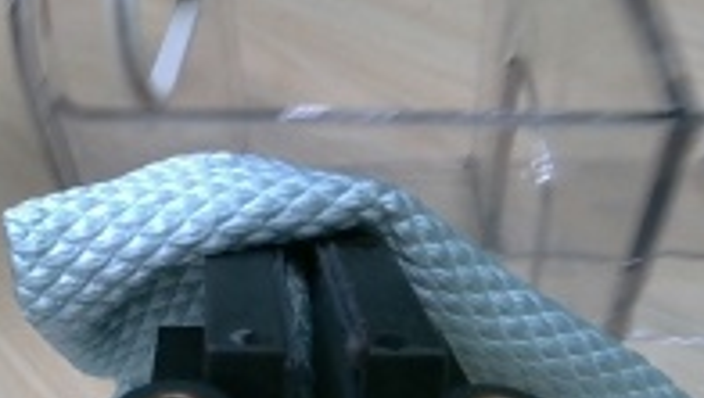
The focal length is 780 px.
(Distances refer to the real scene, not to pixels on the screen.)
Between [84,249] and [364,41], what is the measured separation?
0.957ft

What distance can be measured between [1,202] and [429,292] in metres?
0.23

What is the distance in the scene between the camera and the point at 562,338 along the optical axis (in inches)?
4.00

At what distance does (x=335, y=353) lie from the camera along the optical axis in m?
0.08

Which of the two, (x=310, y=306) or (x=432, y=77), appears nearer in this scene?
(x=310, y=306)

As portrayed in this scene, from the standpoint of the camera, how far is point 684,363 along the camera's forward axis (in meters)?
0.23

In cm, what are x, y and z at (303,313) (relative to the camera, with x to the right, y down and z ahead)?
(-0.6, 1.3, 9.0)

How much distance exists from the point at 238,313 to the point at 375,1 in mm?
339

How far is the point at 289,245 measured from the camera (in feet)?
0.32

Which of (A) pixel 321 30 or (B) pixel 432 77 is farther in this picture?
(A) pixel 321 30

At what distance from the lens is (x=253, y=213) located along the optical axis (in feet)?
0.30

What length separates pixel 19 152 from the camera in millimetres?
306

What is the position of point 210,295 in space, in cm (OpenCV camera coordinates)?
(-1.5, 1.0, 8.2)

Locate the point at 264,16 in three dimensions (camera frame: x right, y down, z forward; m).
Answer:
(-0.045, -0.091, 0.391)

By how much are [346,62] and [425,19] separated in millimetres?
52

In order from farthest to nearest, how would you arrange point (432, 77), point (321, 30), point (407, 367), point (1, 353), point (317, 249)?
point (321, 30) → point (432, 77) → point (1, 353) → point (317, 249) → point (407, 367)

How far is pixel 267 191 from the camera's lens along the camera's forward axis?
0.304ft

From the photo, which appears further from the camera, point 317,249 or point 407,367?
point 317,249

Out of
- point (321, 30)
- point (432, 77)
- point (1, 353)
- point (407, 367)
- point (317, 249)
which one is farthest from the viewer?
point (321, 30)

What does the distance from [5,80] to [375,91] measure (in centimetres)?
17.4

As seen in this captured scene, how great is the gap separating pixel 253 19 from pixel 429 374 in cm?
33.9

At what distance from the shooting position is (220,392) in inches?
2.66

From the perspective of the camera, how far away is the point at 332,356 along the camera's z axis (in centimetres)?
7.9
